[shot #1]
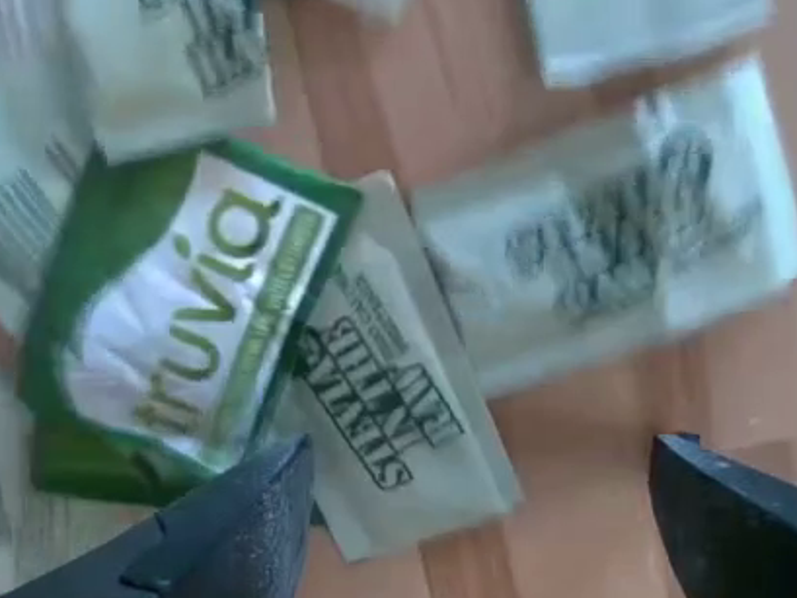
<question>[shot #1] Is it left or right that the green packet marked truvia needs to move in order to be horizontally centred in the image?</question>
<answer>right</answer>
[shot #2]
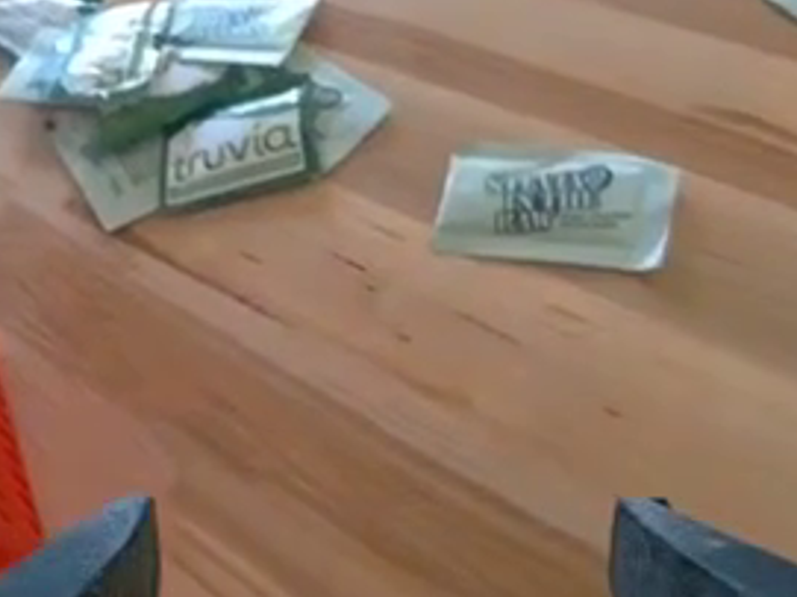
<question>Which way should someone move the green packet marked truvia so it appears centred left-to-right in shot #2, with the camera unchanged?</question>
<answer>right</answer>
